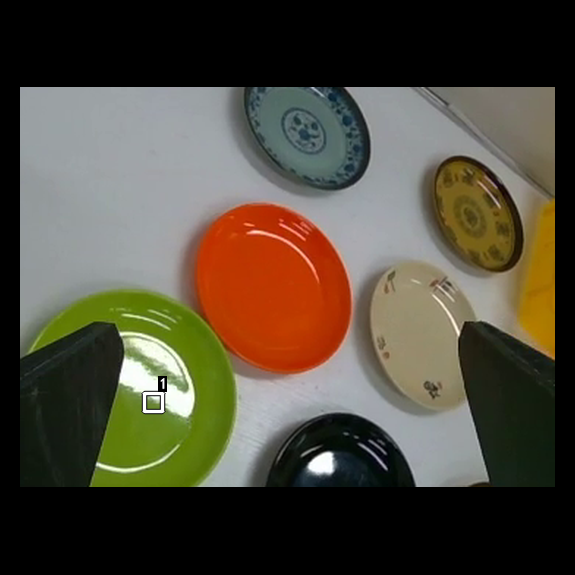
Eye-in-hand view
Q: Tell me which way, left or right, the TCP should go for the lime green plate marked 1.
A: Confirmed: left.
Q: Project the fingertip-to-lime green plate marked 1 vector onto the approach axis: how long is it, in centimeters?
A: Looks like 10.2 centimeters.
